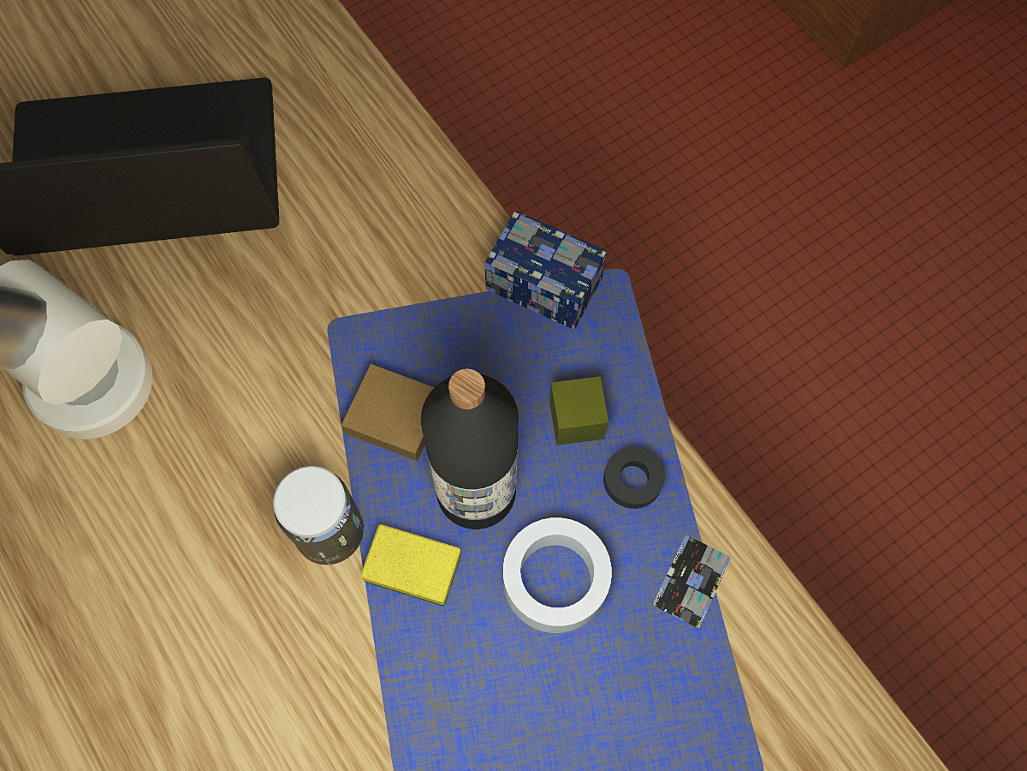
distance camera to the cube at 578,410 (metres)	1.12
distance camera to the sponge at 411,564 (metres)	1.09
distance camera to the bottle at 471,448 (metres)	0.90
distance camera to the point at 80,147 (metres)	1.29
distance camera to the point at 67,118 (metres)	1.31
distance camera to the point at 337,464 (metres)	1.16
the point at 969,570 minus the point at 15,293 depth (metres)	0.76
